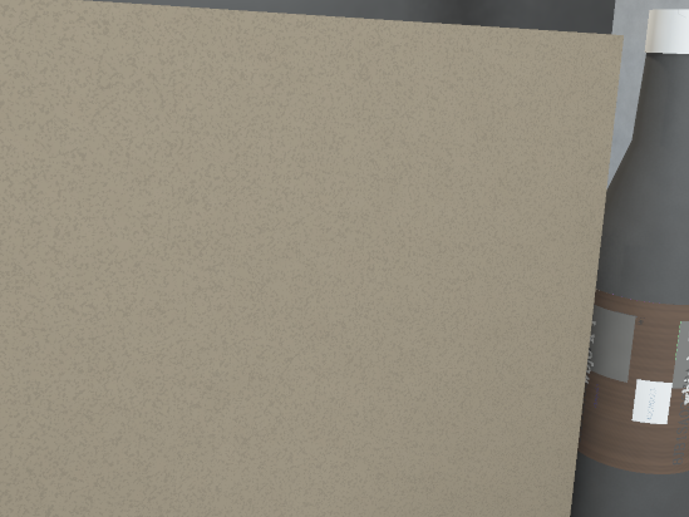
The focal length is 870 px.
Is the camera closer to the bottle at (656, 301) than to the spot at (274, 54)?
no
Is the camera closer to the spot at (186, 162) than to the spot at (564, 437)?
yes
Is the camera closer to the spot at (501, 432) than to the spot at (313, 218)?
no
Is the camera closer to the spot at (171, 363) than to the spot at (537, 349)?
yes
